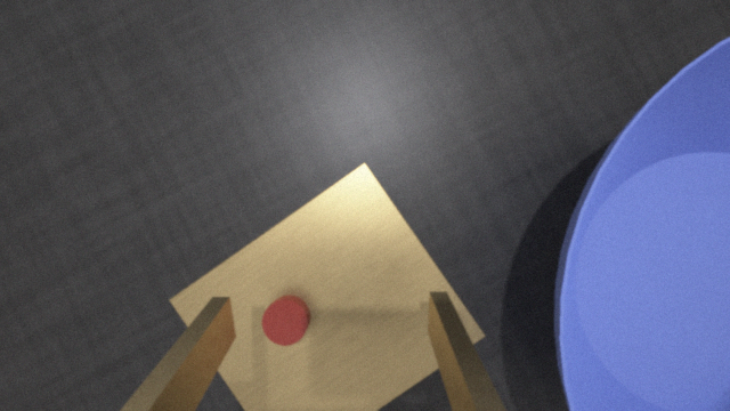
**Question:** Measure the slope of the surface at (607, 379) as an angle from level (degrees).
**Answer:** 47

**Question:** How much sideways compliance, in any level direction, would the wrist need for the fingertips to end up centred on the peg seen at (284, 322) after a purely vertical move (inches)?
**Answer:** 1.2

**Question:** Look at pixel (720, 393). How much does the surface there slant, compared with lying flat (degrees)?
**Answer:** 0

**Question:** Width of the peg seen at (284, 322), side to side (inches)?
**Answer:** 0.9

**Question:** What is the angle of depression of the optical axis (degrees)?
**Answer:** 89

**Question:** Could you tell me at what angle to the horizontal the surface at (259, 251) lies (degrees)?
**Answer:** 0

